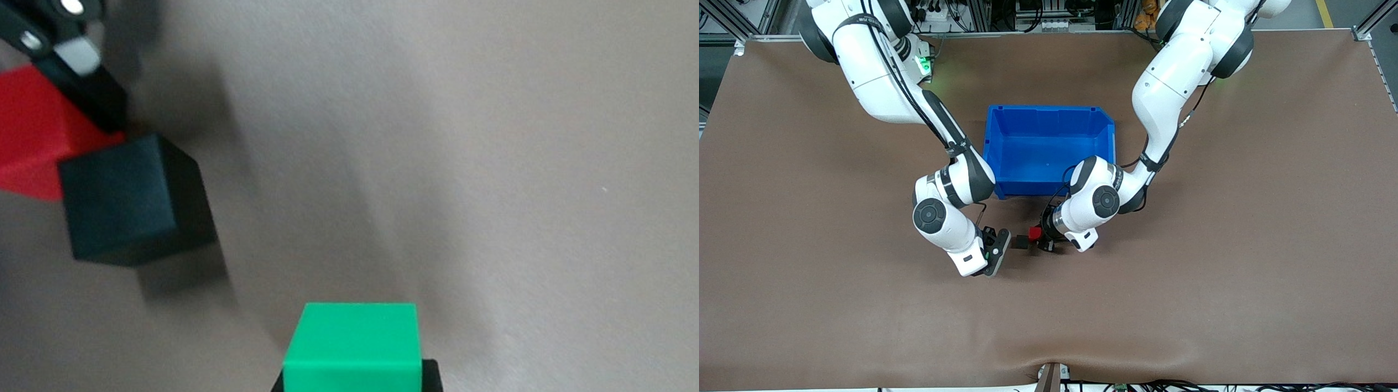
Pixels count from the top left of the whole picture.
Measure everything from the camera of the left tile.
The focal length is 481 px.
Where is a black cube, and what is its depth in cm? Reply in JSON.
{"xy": [135, 201], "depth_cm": 15.3}
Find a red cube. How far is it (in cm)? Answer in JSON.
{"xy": [36, 142], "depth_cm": 15.2}
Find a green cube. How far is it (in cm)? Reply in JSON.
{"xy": [354, 390], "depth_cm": 11.4}
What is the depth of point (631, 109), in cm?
19.2
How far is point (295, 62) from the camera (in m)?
0.193
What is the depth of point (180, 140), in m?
0.191
